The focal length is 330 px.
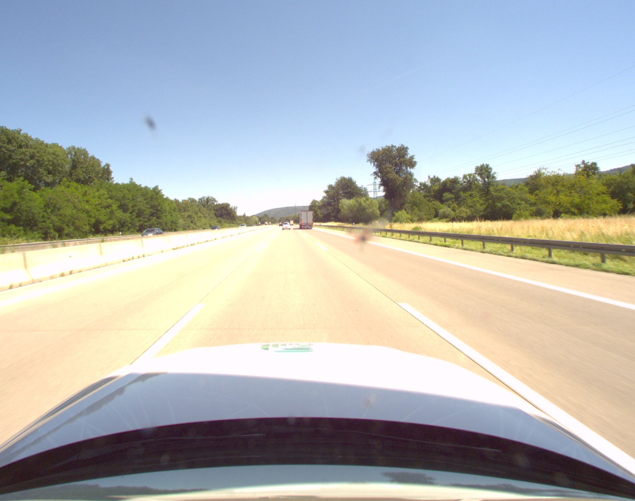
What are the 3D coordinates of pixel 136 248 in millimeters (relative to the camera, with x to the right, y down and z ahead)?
(-8377, -77, 14322)

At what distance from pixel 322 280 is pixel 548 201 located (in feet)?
196

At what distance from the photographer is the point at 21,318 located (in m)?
4.98

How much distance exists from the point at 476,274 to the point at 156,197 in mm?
68281

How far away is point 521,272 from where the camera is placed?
10.0 m

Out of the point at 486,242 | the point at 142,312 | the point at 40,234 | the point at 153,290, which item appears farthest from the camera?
the point at 40,234

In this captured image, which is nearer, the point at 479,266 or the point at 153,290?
the point at 153,290

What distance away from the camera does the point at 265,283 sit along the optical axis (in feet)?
26.4

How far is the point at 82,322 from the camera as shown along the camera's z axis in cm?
481

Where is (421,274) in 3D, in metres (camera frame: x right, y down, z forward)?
(2.78, 0.62, 9.49)

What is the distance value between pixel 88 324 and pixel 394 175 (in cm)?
8165

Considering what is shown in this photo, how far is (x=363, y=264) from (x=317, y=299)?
5.46m

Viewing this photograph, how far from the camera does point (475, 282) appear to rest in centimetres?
836

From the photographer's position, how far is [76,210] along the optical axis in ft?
137

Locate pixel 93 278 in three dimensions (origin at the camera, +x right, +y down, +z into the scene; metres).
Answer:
(-6.42, 0.80, 8.81)

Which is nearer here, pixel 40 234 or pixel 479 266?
pixel 479 266

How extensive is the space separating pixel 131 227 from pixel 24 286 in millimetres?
56879

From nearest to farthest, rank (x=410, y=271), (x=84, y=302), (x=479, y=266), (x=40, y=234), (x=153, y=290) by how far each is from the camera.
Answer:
(x=84, y=302)
(x=153, y=290)
(x=410, y=271)
(x=479, y=266)
(x=40, y=234)

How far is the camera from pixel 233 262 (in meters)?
12.4

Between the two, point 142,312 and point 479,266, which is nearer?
point 142,312

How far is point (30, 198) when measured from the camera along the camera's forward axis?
35.3 meters

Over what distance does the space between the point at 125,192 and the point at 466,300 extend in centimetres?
6287

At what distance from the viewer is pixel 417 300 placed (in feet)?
21.4
